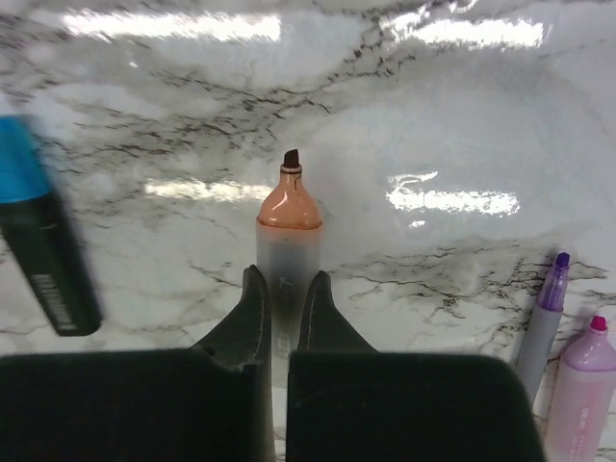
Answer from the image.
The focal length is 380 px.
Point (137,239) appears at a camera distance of 0.173 m.
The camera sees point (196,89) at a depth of 0.144 m.
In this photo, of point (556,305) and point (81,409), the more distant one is point (556,305).
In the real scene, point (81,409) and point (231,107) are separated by 0.132 m, point to point.
